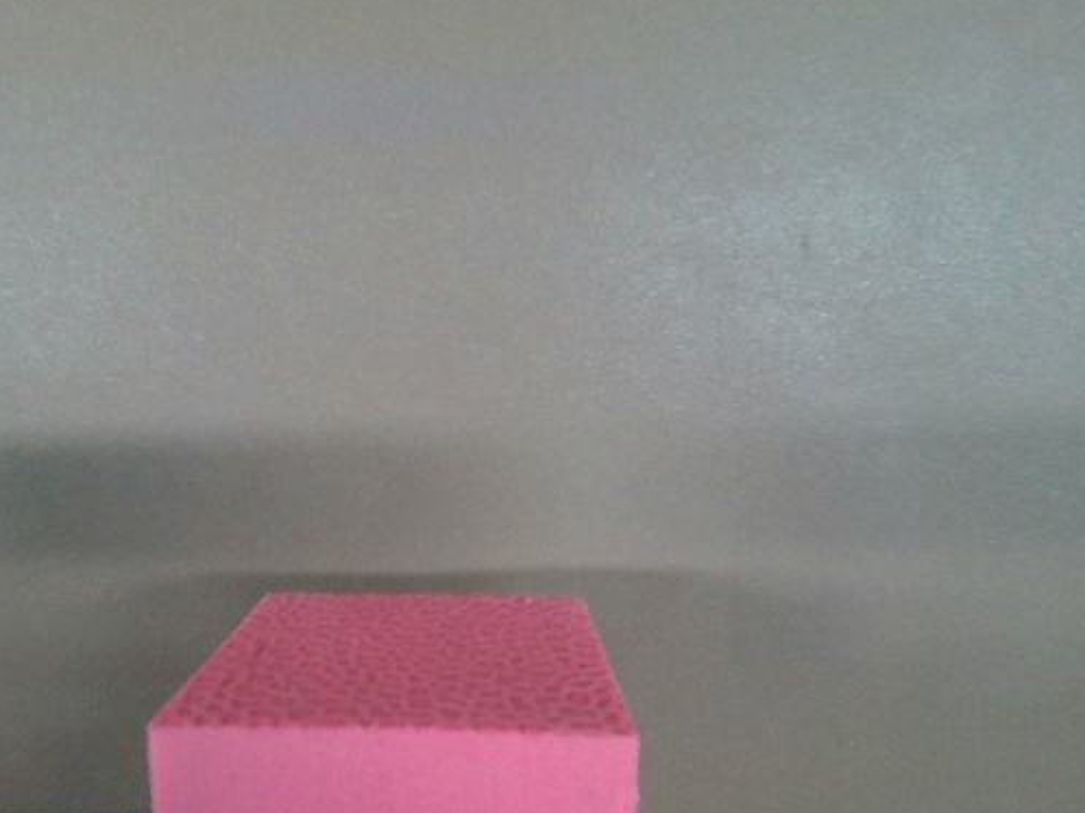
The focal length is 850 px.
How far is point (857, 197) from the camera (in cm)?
19.6
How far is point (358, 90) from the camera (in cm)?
19.5
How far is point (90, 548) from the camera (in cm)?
21.2
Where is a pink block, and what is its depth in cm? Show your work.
Location: (386, 768)
Endpoints: (155, 810), (635, 810)
Size in pixels = 635 - 155 = 480 px
Real size ~ 6.0 cm
Distance = focal length * real size / size in pixels = 850 * 6.0 / 480 = 10.6 cm
